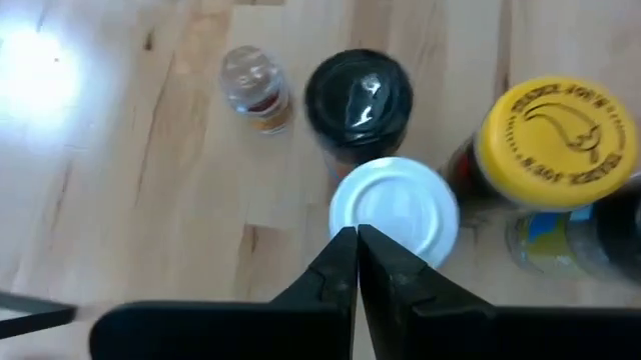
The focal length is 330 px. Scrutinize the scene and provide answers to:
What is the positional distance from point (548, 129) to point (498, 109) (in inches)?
0.71

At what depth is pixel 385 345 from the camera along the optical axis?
0.241 ft

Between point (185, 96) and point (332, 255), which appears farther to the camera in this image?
point (185, 96)

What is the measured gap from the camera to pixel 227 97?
19.7 cm

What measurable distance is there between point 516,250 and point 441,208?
0.392 feet

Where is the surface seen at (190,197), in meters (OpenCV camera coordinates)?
(-0.099, 0.011, 0.243)

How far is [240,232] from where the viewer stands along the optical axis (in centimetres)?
23.3

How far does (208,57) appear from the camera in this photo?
267mm

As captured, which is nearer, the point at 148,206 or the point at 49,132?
the point at 148,206

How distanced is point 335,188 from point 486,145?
0.405ft

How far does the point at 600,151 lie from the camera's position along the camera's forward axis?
0.363 feet

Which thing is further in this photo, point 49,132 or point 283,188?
point 49,132

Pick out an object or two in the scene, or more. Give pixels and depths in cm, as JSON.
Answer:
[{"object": "white-lidded jar", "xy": [395, 211], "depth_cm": 11.7}]

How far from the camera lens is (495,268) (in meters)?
0.21

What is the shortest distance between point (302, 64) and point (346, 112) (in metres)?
0.14

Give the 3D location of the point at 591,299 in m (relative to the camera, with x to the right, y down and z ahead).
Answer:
(0.166, 0.072, 0.197)

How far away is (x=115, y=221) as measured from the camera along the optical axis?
247 mm

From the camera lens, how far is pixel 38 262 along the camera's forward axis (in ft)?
0.81
